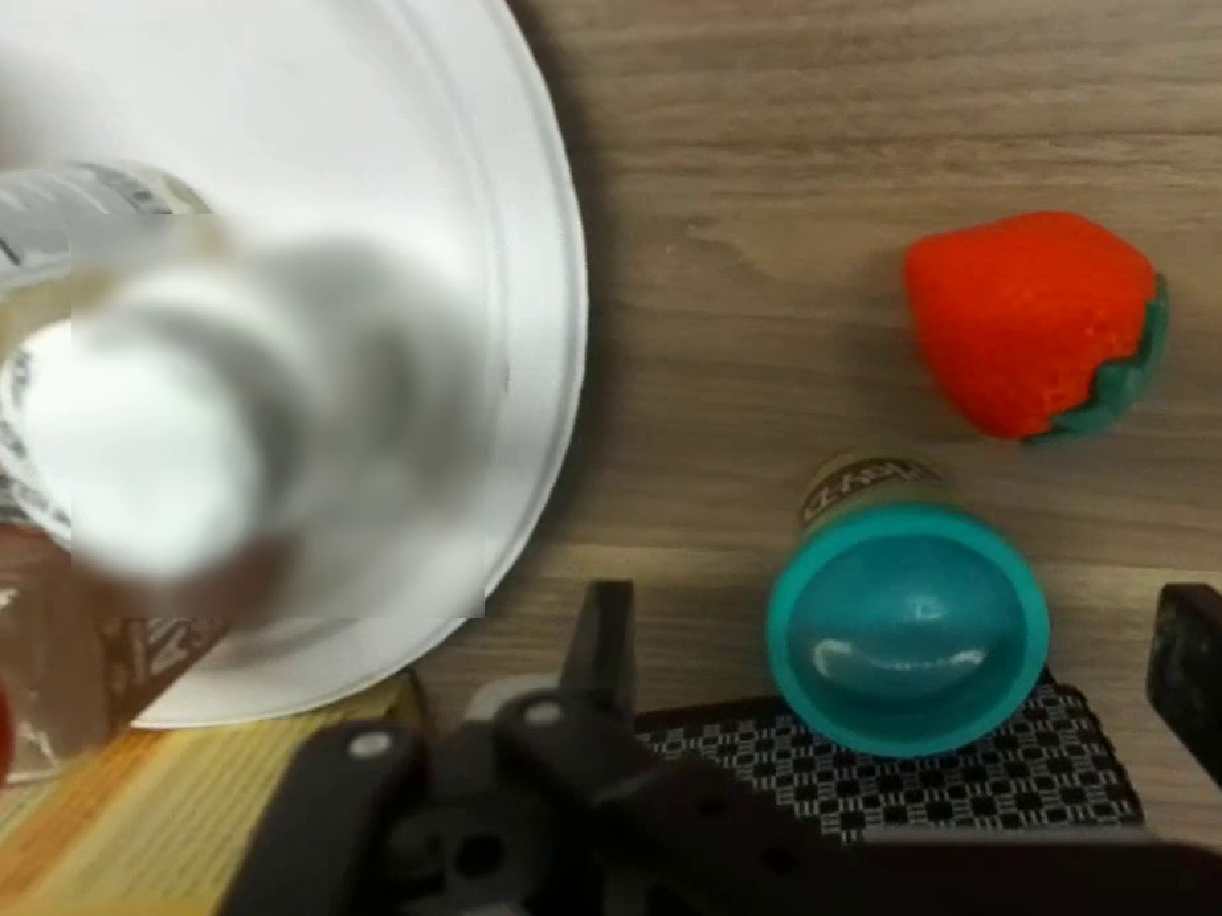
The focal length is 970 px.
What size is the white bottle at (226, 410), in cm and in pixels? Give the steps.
True span ≈ 8.7 cm
Edge pixels: (8, 473), (459, 344)
Span in pixels = √((459 - 8)² + (473 - 344)²) = 469 px
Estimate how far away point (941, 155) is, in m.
0.197
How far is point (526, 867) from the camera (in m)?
0.115
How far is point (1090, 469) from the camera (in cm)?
22.0
